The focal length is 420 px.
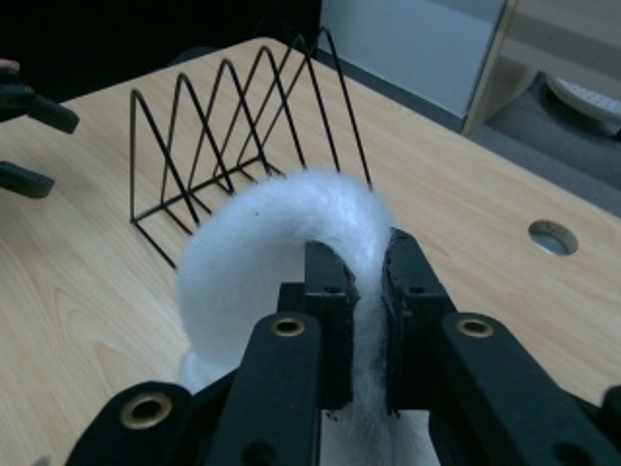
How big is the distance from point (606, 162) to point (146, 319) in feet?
5.594

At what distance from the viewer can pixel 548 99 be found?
178.1 cm

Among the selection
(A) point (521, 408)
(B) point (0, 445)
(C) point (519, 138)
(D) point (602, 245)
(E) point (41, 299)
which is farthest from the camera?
(C) point (519, 138)

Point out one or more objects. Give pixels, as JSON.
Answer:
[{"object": "fluffy hat", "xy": [261, 253]}]

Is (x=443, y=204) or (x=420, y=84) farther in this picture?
(x=420, y=84)

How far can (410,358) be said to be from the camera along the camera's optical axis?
0.258 ft

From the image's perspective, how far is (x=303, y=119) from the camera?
549 mm

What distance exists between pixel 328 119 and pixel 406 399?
50.5 cm

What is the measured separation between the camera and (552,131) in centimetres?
162.2

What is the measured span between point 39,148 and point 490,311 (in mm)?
511

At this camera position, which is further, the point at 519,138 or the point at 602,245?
the point at 519,138

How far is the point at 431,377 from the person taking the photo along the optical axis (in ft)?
0.256

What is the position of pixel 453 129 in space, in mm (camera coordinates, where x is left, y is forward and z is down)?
(-540, 1581, -393)

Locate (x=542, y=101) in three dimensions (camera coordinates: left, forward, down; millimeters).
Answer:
(-994, 1771, -562)

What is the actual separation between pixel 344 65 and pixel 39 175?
1.642m

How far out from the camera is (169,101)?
564 mm

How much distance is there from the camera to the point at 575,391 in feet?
1.034

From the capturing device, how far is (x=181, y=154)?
1.609ft
